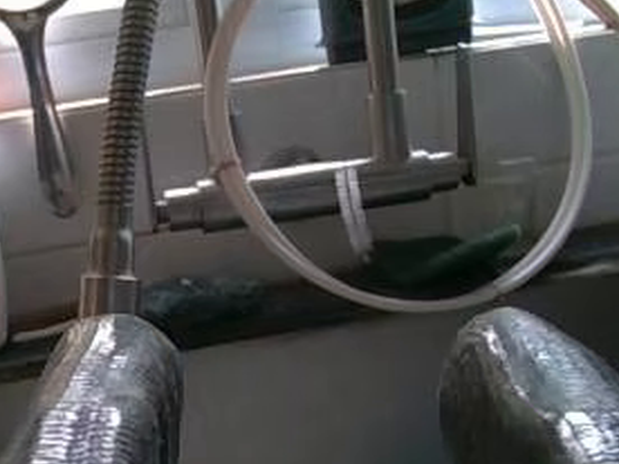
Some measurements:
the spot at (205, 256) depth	52cm
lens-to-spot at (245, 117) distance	54cm
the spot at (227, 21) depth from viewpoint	48cm
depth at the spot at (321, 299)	51cm
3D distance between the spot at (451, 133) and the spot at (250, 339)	17cm
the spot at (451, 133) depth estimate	54cm
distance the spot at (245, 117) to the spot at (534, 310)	21cm
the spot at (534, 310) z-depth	54cm
